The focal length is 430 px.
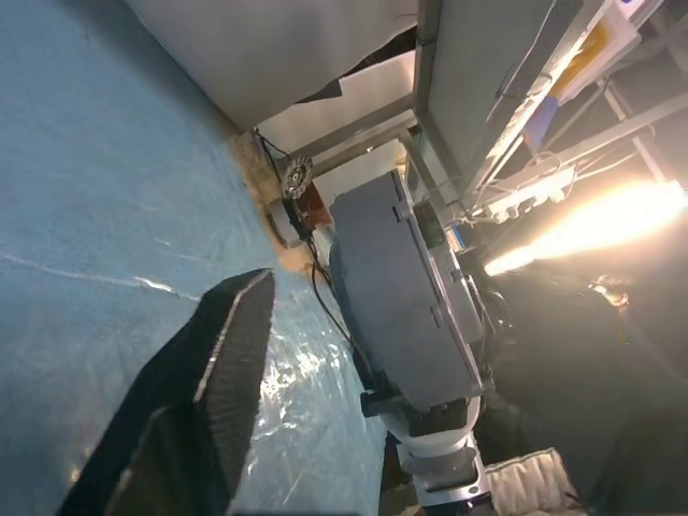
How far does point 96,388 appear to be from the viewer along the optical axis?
19.0 cm

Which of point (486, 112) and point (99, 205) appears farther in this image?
point (486, 112)

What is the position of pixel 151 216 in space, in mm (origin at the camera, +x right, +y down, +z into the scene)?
(-156, -30, 332)

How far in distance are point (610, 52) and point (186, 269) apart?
2.040 ft

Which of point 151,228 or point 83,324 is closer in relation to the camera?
point 83,324

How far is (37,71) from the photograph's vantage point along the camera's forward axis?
281 millimetres

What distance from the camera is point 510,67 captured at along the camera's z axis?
58.5 cm

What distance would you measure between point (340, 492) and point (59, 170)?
1.188 feet

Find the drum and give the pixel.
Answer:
(403, 291)

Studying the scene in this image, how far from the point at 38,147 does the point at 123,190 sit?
0.239 feet

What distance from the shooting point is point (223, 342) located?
0.229 ft

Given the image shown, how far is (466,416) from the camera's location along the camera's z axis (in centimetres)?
27.6

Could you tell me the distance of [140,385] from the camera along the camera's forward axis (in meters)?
0.066

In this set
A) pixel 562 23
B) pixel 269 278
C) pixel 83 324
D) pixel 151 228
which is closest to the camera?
pixel 269 278

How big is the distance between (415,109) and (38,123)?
922mm

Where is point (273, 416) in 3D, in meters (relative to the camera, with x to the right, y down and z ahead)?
(-0.063, 0.136, 0.354)

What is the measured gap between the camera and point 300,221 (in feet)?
2.460

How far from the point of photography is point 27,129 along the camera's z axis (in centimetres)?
24.0
